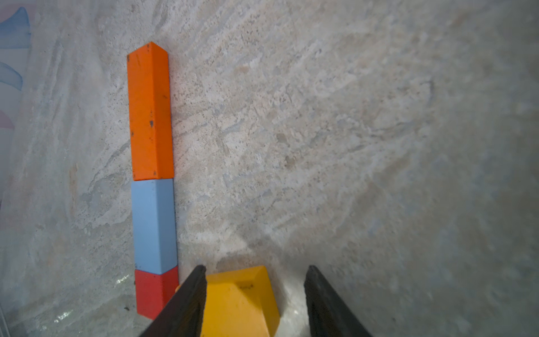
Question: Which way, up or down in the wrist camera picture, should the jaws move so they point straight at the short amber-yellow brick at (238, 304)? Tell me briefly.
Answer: Down from the camera's view.

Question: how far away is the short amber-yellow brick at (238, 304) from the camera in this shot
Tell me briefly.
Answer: Around 9.9 centimetres.

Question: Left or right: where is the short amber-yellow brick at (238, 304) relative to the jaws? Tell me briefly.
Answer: My answer: left.

